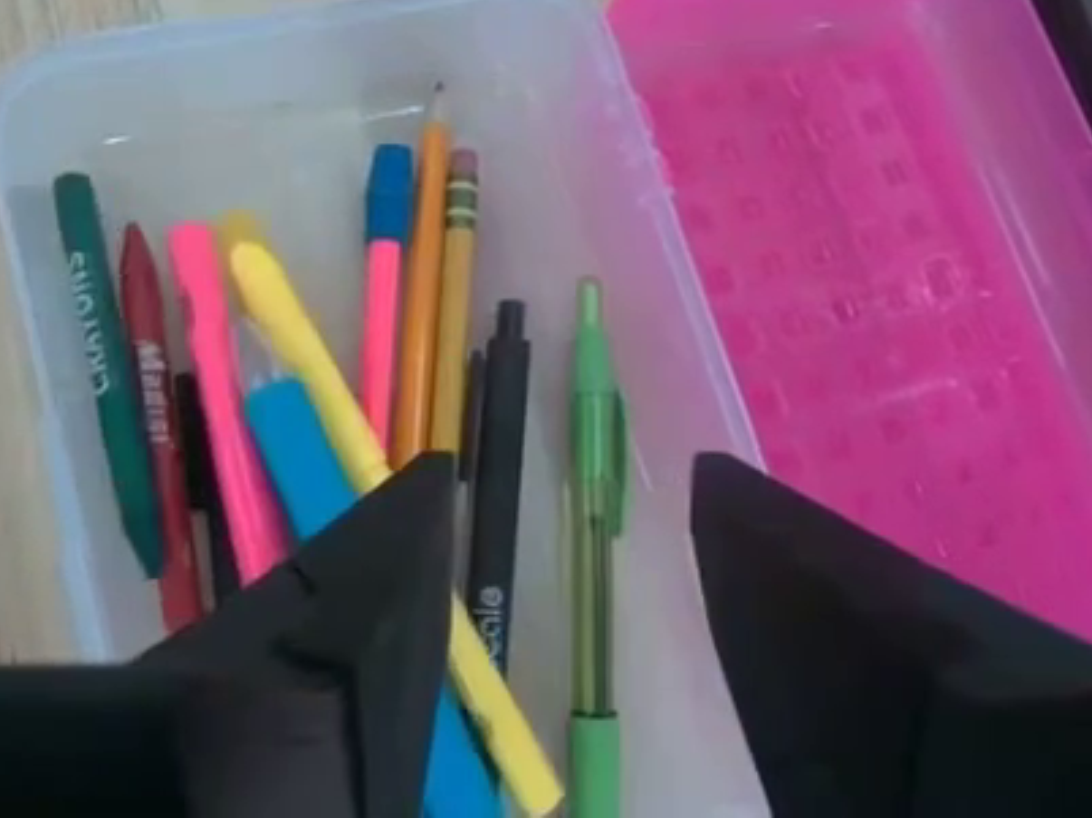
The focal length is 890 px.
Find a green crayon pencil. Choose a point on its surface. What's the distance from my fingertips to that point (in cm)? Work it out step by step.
Where the fingertips would meet: at (578, 484), depth ≈ 10.9 cm
Green crayon pencil: at (74, 194), depth ≈ 18.3 cm
Forward = object depth − fingertip depth = 18.3 − 10.9 = 7.4 cm
Right of the fingertips ≈ -9.8 cm
Down from the fingertips ≈ -4.8 cm
Straight-line distance = √(forward² + right² + down²) = √(7.4² + (-9.8)² + (-4.8)²) = 13.2 cm
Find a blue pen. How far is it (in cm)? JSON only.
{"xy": [316, 495], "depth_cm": 17.2}
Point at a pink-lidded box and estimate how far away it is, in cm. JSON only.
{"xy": [981, 381], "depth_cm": 24.6}
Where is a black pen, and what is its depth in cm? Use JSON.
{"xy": [509, 351], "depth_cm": 20.2}
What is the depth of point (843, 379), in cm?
23.6
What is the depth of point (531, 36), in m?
0.207
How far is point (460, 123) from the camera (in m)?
0.219
